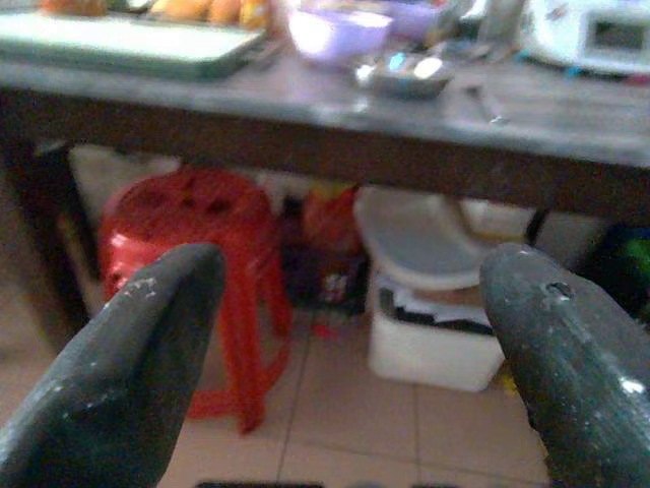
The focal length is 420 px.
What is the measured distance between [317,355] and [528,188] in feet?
2.361

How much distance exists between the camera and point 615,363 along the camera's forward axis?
0.195 feet

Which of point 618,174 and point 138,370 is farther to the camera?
point 618,174

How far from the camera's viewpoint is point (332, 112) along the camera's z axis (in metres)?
0.422

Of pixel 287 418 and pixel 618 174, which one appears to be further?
pixel 287 418

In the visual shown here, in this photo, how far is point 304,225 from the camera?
1.061 meters

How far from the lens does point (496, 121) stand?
442mm

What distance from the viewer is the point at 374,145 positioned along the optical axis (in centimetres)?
44.6

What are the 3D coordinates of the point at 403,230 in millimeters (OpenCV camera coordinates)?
(178, -32, 1012)

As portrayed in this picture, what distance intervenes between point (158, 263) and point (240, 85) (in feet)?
1.384

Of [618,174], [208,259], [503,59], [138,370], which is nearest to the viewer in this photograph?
[138,370]

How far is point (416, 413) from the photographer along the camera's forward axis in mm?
943

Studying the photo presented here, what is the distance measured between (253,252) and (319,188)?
397 millimetres

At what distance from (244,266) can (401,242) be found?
16.83 inches

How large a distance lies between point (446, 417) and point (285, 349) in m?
0.402

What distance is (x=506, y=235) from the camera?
1020mm

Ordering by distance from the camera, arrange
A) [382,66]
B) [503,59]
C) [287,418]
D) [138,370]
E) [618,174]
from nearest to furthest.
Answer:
[138,370]
[618,174]
[382,66]
[503,59]
[287,418]

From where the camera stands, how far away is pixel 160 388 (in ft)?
0.217

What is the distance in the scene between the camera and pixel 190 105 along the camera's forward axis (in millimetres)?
432

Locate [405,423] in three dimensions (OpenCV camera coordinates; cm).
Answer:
(16.7, 40.4, 92.3)

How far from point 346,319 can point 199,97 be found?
83.3cm

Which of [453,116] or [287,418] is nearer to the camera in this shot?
[453,116]

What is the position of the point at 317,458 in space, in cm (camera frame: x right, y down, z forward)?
(-2.9, 44.6, 85.2)
